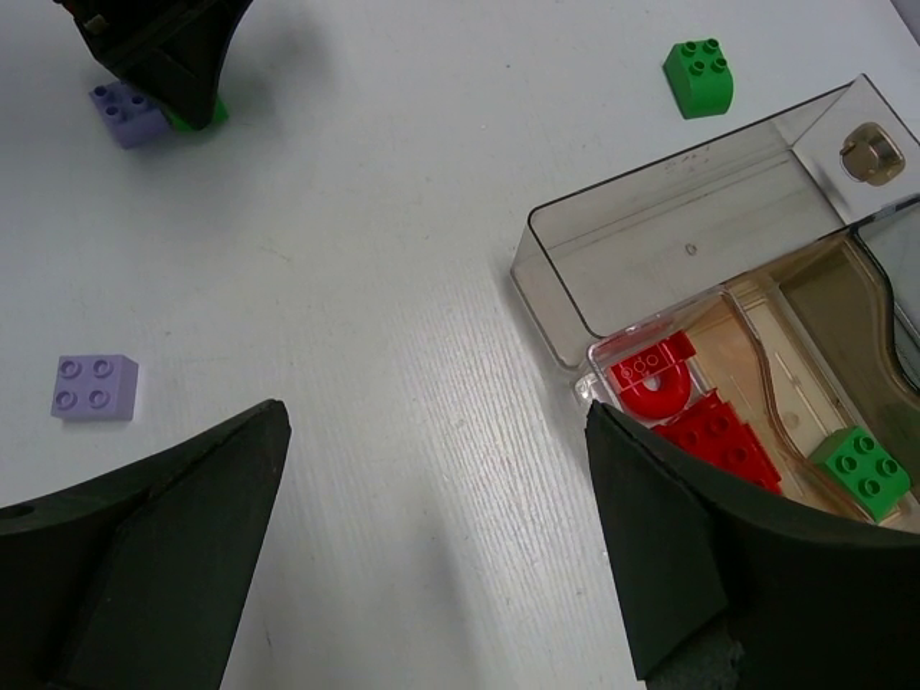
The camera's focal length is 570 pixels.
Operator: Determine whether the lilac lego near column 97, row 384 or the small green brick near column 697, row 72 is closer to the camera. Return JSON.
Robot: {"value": "lilac lego"}
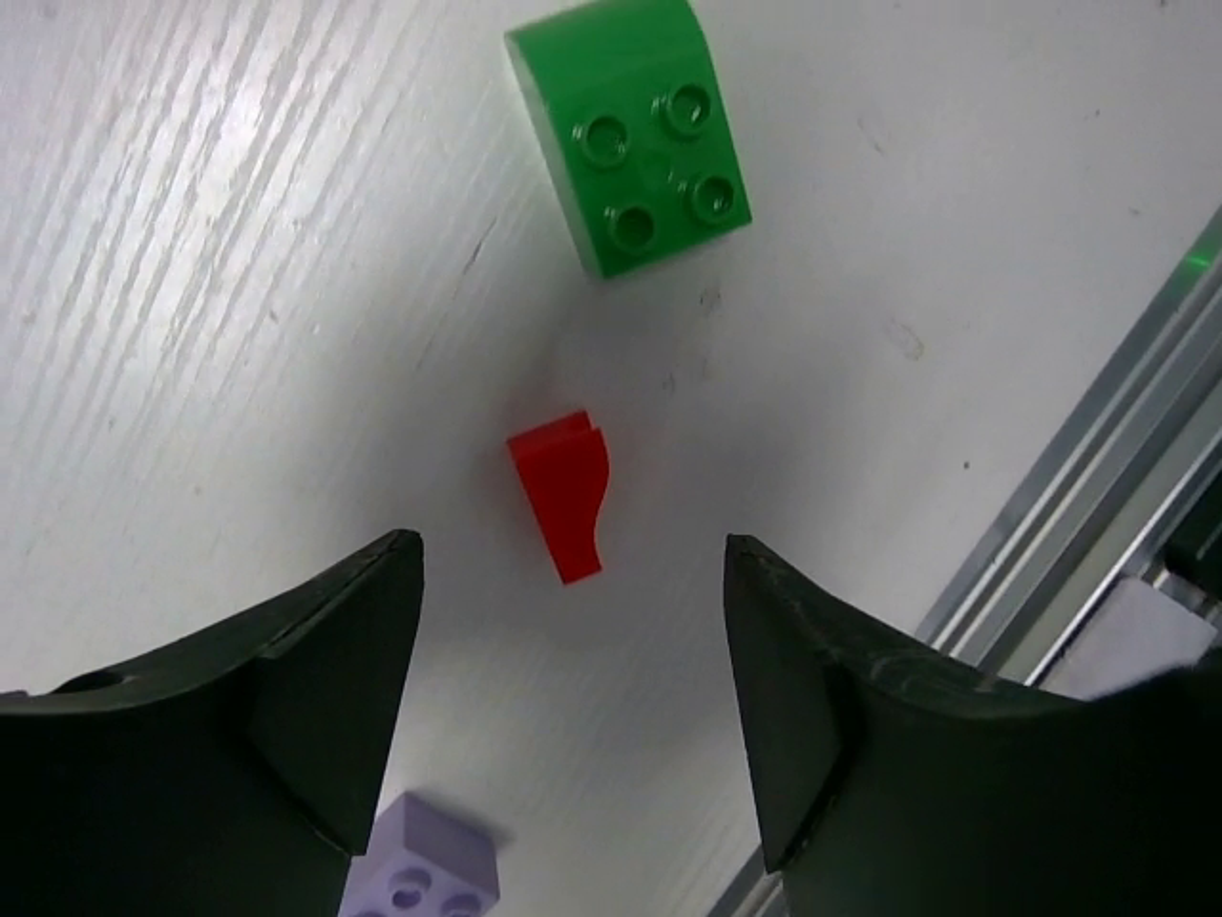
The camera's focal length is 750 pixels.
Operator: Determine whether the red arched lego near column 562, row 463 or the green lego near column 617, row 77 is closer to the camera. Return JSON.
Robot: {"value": "green lego"}
